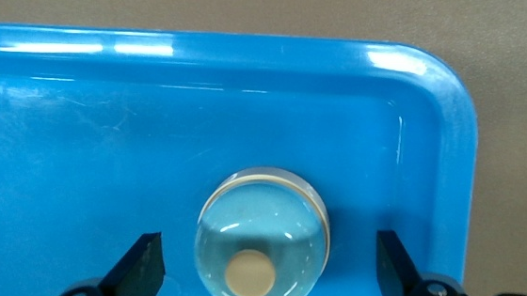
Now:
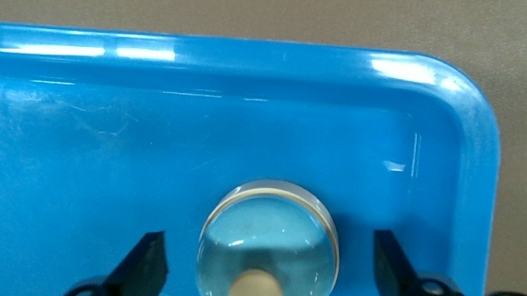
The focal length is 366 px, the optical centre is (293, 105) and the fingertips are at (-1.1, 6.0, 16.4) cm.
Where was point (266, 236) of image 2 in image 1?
[259, 219]
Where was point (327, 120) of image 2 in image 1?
[318, 110]
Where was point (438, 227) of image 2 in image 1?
[421, 211]
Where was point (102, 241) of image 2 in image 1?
[106, 230]
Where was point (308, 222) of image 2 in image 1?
[299, 205]
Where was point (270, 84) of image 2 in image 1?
[262, 76]
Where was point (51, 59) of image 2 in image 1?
[50, 57]
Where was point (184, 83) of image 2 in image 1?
[181, 77]
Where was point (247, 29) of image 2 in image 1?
[237, 24]
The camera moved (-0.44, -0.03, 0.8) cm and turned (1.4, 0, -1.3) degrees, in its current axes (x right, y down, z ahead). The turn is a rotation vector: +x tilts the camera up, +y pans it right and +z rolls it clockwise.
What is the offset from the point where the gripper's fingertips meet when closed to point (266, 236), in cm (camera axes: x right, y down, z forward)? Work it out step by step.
In image 1: (259, 219)
Lens distortion: small
Corrected for the turn = (259, 219) rotated by (-1.4, 0, 1.3) degrees = (256, 228)
Parallax in x = 256 - 266 = -10 px
Pixels from centre = 256 - 293 = -37 px
Depth = (focal length * move right - pixels from centre * move ahead) / parallax = (366 * (-0.44) - (-37) * 0.8) / (-10) = (-161.04 - (-29.6)) / (-10) = -131.44 / (-10) = 13.1 cm
Right of the camera = (x - centre x) * depth / focal length = (266 - 293) * 13.1 / 366 = -1.0 cm
Down from the camera = (y - centre y) * depth / focal length = (236 - 105) * 13.1 / 366 = 4.7 cm
Offset = (right, down, depth) - fingertips = (-1.0, 4.7, 13.1) - (-1.1, 6.0, 16.4) = (0.1, -1.3, -3.3) cm
Between the fingers? maybe
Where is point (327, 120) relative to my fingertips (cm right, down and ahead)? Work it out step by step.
In image 1: (318, 110)
Lens distortion: small
Corrected for the turn = (318, 110) rotated by (-1.4, 0, 1.3) degrees = (318, 120)
Parallax in x = 318 - 327 = -9 px, too small to triangulate
Depth by eye: about 16.7 cm
Right of the camera = (x - centre x) * depth / focal length = (327 - 293) * 16.7 / 366 = 1.6 cm
Down from the camera = (y - centre y) * depth / focal length = (120 - 105) * 16.7 / 366 = 0.7 cm
Offset = (right, down, depth) - fingertips = (1.6, 0.7, 16.7) - (-1.1, 6.0, 16.4) = (2.7, -5.3, 0.3) cm
Between the fingers? no
